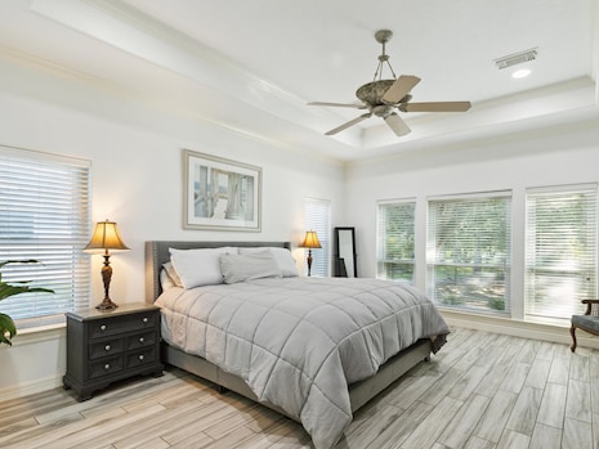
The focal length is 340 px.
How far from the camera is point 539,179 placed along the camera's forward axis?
440 centimetres

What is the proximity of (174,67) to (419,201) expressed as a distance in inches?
157

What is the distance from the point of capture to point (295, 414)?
6.72ft

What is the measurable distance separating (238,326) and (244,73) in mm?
2633

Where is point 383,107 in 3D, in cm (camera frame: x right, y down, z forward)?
(68, -94, 276)

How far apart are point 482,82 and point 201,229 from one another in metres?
3.67

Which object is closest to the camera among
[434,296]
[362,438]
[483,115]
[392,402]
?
[362,438]

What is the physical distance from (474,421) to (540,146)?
147 inches

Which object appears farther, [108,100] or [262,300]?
[108,100]

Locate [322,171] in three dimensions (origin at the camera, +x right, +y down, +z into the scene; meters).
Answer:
(0.41, -0.91, 5.96)

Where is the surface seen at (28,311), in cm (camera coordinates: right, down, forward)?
(-225, 73, 278)

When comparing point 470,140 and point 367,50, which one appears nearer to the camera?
point 367,50

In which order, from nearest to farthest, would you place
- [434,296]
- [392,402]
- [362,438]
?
[362,438]
[392,402]
[434,296]

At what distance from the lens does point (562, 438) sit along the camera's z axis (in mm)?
2104

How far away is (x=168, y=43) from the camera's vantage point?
3009 mm

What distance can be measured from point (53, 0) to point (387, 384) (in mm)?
3720

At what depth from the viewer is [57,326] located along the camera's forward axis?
2848 millimetres

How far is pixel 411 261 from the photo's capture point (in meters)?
5.51

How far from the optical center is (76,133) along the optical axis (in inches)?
122

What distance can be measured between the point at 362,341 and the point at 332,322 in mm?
269

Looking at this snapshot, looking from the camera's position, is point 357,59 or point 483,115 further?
point 483,115

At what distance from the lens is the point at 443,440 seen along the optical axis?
2089 mm

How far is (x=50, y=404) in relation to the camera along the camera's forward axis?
2.53 m
